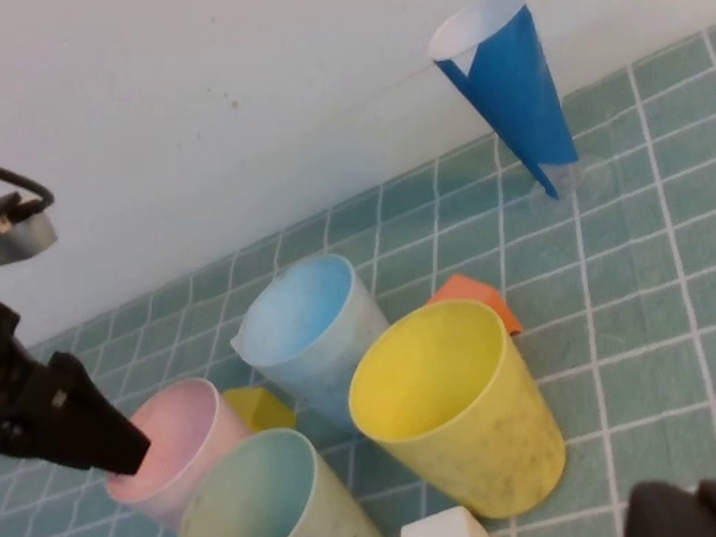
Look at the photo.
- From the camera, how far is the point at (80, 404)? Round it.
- 41 centimetres or so.
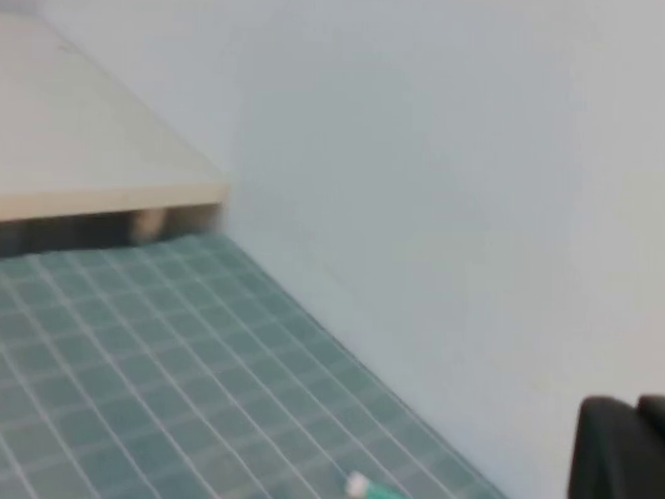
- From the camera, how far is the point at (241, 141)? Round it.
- 87 centimetres or so.
